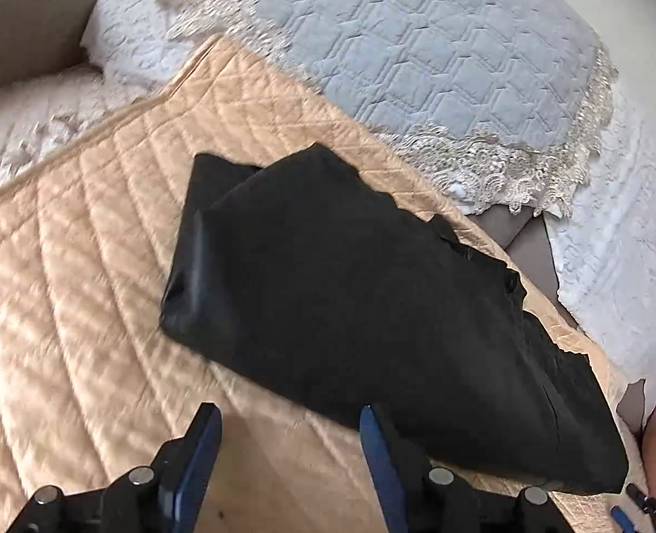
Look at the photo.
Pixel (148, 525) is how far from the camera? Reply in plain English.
About 0.050 metres.

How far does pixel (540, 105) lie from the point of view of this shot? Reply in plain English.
Estimated at 0.369 metres.

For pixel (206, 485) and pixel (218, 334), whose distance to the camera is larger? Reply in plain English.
I think pixel (218, 334).

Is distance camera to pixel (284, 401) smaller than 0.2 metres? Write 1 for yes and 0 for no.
1

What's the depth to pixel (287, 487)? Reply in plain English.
The depth is 0.110 metres.

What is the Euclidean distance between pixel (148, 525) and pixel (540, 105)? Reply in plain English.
Looks like 0.551 metres.

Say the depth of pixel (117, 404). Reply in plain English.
About 0.094 metres.

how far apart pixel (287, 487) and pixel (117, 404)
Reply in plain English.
About 0.072 metres.

